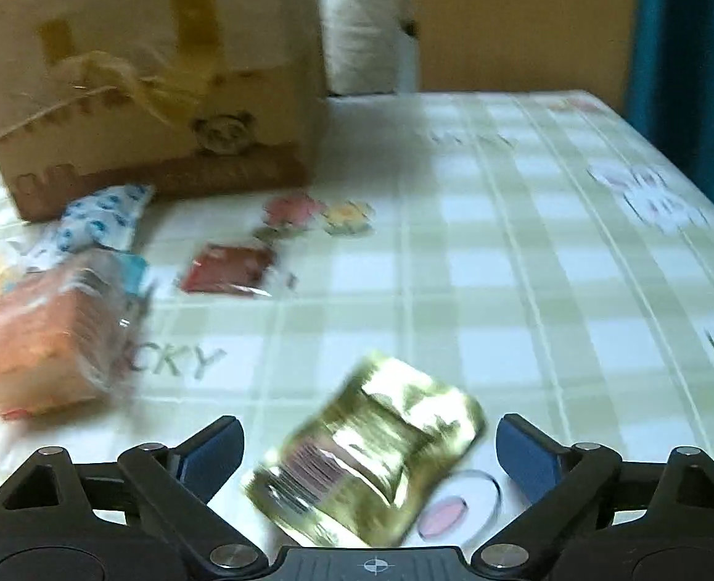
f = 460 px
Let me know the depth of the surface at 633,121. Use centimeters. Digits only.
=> 52.6
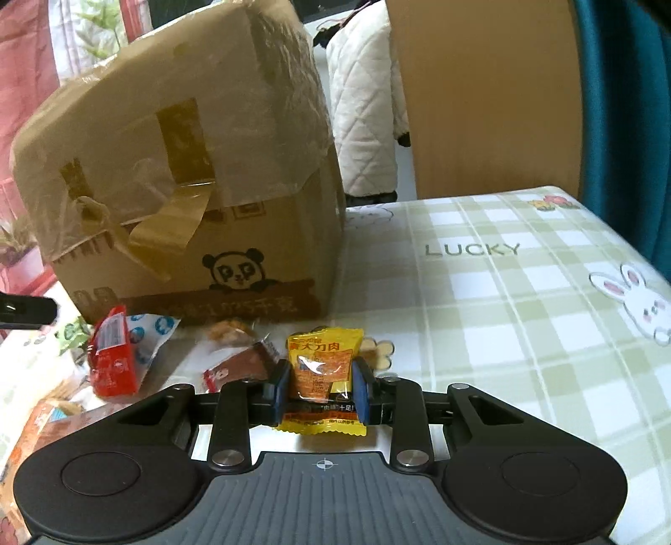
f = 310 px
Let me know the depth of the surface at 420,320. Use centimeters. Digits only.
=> 21.4
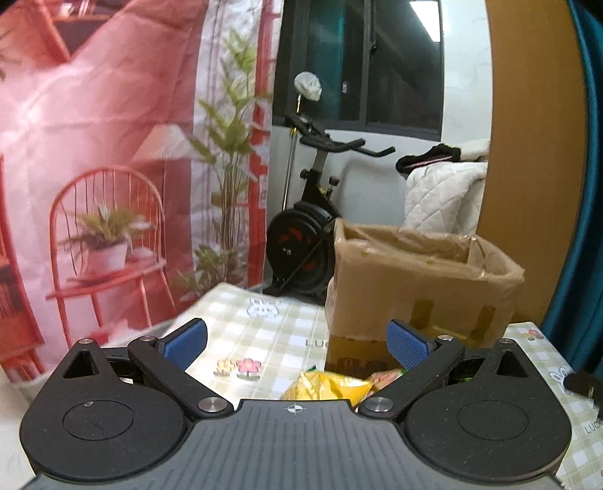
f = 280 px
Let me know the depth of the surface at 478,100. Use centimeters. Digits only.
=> 104.4
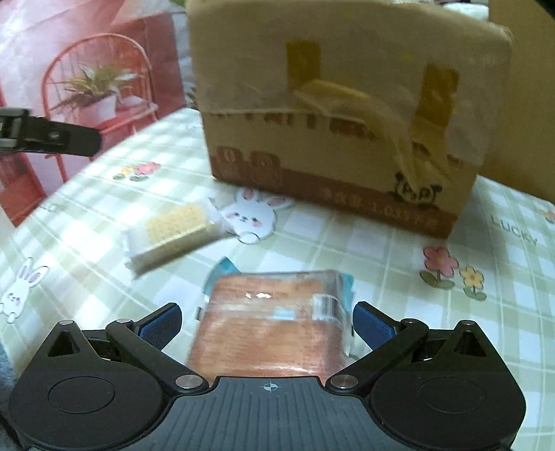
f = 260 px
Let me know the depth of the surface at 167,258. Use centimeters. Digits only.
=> 24.5
